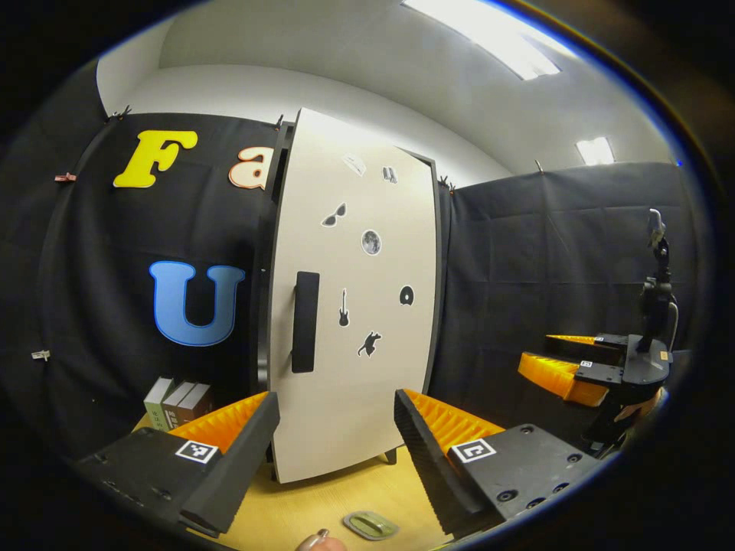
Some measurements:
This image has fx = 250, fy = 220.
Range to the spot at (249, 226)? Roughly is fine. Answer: Roughly 78 cm
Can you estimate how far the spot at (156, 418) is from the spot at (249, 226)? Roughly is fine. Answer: Roughly 75 cm
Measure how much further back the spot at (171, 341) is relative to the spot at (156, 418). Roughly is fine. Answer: Roughly 30 cm
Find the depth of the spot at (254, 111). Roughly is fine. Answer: Roughly 80 cm
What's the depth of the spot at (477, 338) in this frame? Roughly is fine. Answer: Roughly 104 cm
